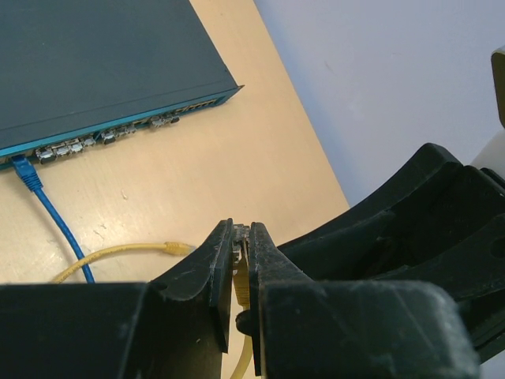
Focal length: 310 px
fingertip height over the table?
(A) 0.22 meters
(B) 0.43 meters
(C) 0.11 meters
A
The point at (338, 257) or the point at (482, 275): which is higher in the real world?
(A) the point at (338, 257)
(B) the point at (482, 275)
B
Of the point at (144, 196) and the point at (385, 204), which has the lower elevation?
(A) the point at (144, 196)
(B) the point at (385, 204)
A
